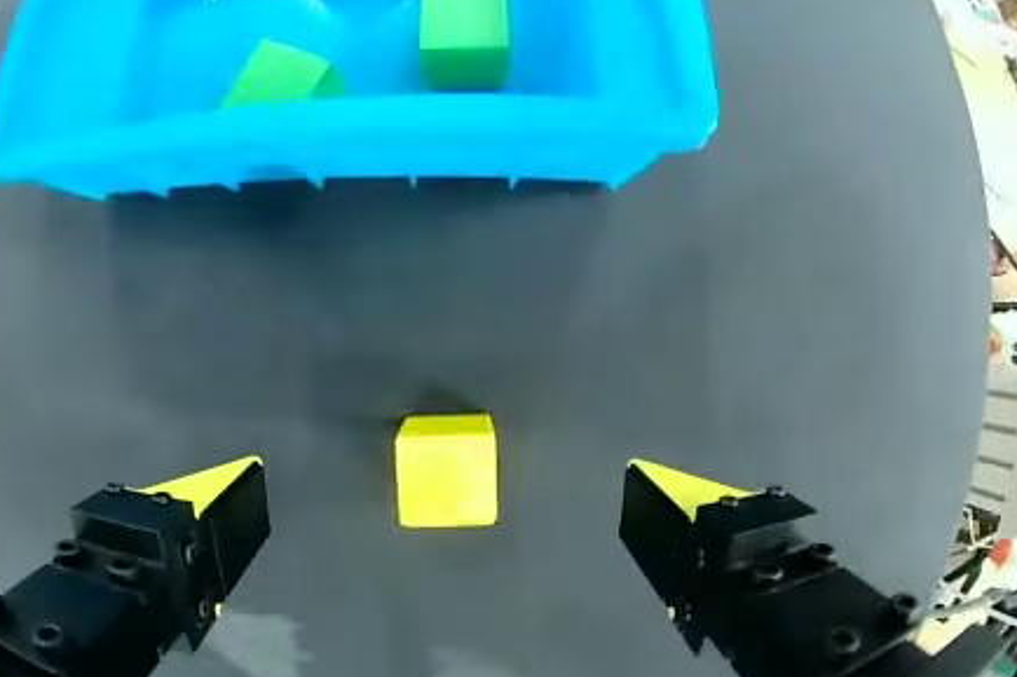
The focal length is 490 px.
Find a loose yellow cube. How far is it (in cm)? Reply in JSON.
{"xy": [444, 469], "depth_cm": 14.0}
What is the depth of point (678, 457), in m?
0.168
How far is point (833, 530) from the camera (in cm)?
16.2
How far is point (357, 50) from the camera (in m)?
0.175
